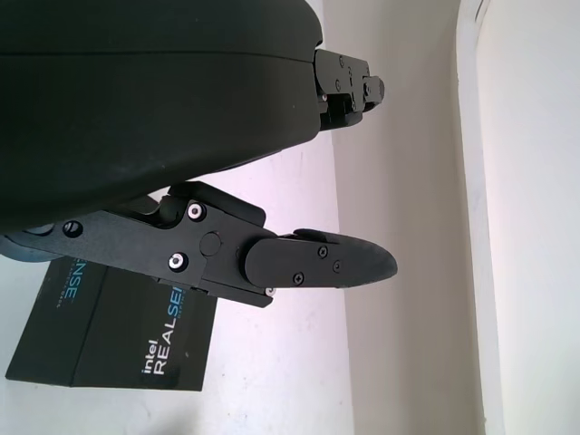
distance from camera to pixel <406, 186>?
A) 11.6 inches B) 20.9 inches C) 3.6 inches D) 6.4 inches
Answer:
B
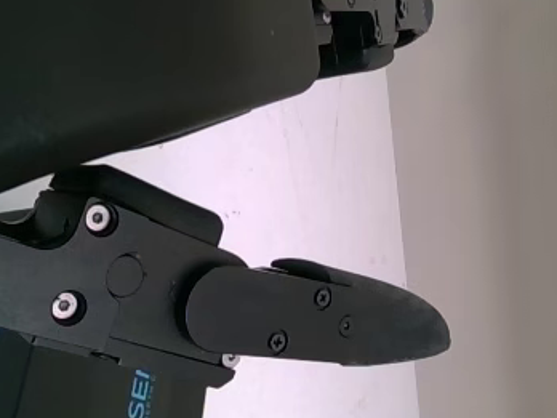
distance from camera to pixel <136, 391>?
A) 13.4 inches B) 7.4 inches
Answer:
B
